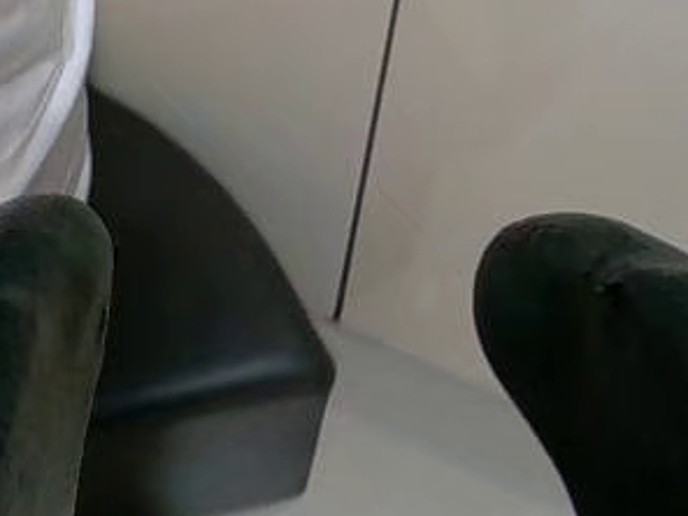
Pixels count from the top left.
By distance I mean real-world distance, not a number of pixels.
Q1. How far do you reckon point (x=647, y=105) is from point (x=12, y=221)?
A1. 43.6cm

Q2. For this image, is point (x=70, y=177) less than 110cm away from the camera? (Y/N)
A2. Y

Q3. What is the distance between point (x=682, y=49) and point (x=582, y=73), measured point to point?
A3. 5.0cm

